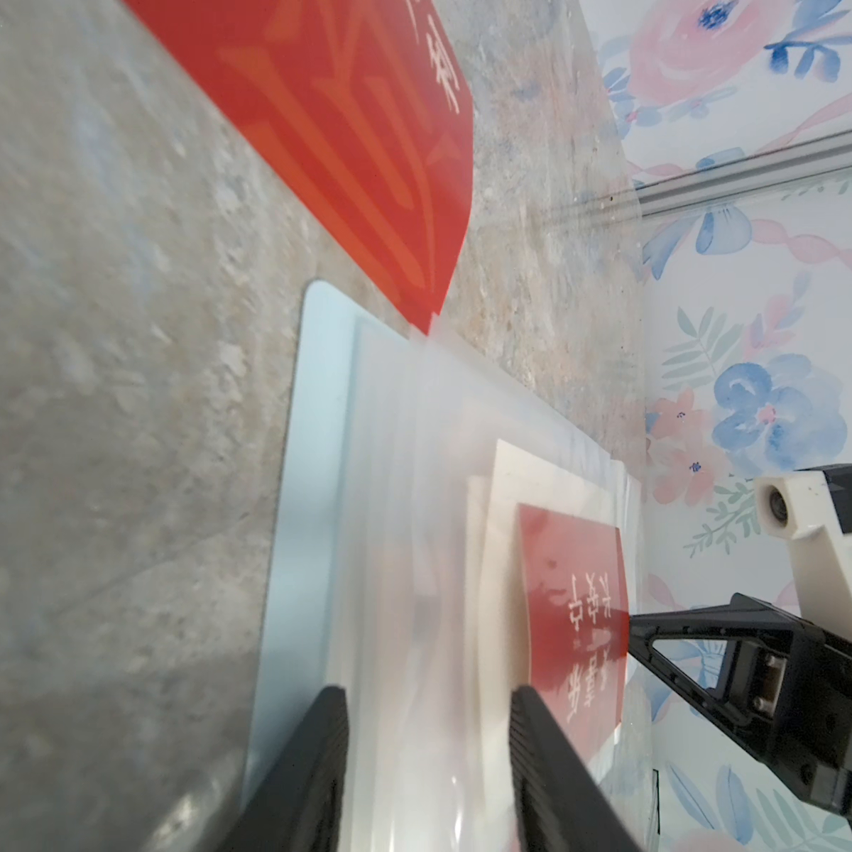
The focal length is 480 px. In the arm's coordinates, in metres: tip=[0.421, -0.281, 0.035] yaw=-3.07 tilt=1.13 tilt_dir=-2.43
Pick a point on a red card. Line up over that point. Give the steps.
Red card: pixel (337, 81)
Where the gripper would land: (380, 690)
Gap right in the picture ≈ -0.016 m
Gap up in the picture ≈ 0.119 m
Picture right, in the arm's axes = (cos(yaw), sin(yaw)) = (cos(-3.07), sin(-3.07)) = (-0.997, -0.072)
Picture up, in the arm's axes = (-sin(yaw), cos(yaw)) = (0.072, -0.997)
Move = gap right × picture right + gap up × picture up = -0.016 × (-0.997, -0.072) + 0.119 × (0.072, -0.997) = (0.025, -0.117) m
Target = tip + move = (0.421, -0.281) + (0.025, -0.117) = (0.446, -0.398) m
Distance to move = √(0.025² + (-0.117)²) = 0.120 m
Lined up before the move (within 0.02 m)? 0.120 ≥ 0.02, so no
